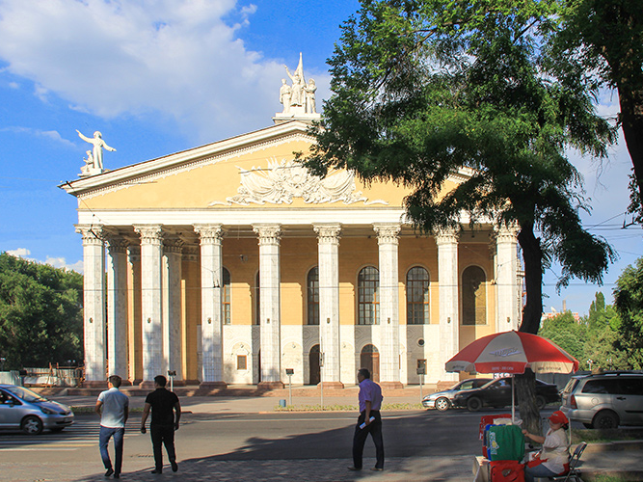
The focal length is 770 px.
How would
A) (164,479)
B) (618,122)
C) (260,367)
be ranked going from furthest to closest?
1. (260,367)
2. (618,122)
3. (164,479)

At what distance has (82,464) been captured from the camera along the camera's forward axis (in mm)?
14556

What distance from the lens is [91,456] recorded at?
621 inches

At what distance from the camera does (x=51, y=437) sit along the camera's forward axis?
66.8 ft

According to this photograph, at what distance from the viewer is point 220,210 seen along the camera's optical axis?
41794mm

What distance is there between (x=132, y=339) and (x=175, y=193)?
9833 mm

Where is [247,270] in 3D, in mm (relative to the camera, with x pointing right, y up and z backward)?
(-4595, -1819, -47747)

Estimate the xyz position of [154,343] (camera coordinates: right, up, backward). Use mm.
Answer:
(-8892, -5474, -41054)

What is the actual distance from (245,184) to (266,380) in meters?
10.6

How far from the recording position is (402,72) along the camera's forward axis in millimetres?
17562

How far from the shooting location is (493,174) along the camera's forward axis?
16073 mm

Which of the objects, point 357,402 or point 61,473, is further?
point 357,402

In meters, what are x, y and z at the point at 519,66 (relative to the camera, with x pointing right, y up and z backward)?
(4.21, 3.73, -16.54)

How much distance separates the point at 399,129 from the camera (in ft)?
54.3

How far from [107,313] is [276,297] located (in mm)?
10306

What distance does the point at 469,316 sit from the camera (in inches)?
1830

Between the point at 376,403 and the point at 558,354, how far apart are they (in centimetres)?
309

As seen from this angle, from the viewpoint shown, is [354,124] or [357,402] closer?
[354,124]

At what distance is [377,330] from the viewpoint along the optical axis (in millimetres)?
46527

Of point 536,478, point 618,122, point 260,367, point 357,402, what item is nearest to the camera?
point 536,478

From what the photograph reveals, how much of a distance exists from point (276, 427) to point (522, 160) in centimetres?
1076

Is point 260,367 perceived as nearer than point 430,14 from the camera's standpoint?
No

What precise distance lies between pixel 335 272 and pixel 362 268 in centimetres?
589
